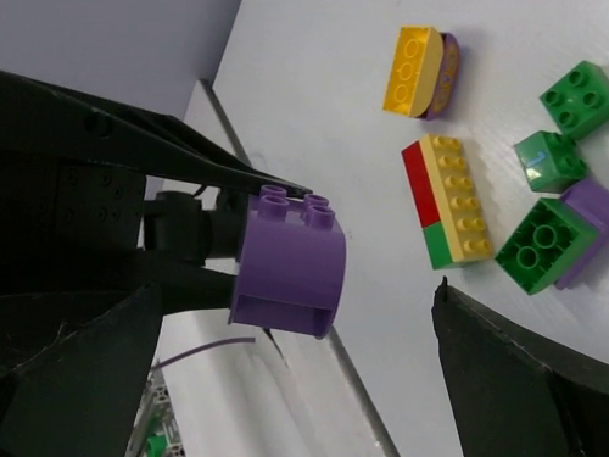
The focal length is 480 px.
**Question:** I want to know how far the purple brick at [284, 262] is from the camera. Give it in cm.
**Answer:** Roughly 14.6 cm from the viewpoint.

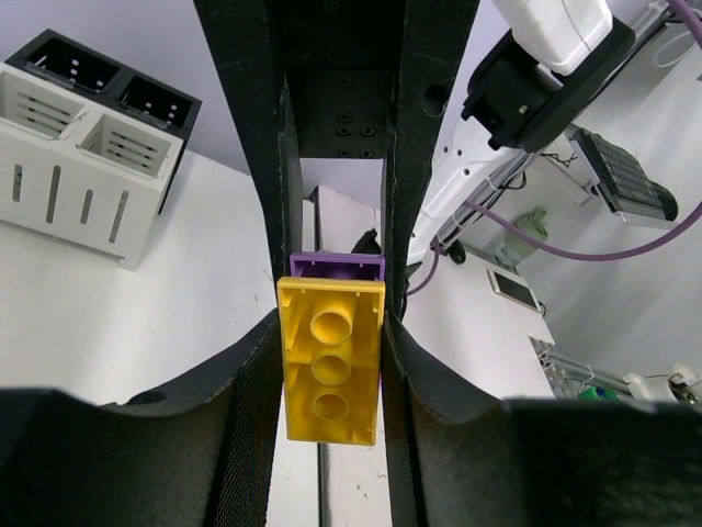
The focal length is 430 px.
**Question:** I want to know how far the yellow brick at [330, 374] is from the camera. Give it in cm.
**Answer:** Roughly 13.9 cm from the viewpoint.

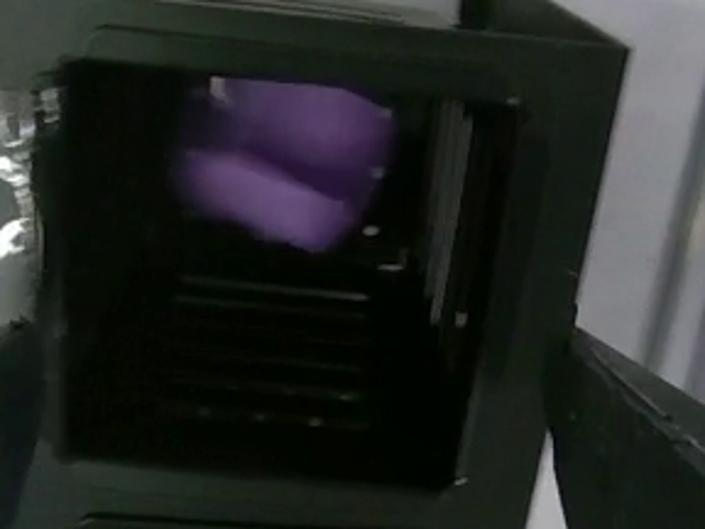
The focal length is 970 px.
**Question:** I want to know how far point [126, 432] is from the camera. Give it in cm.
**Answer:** Roughly 18.3 cm from the viewpoint.

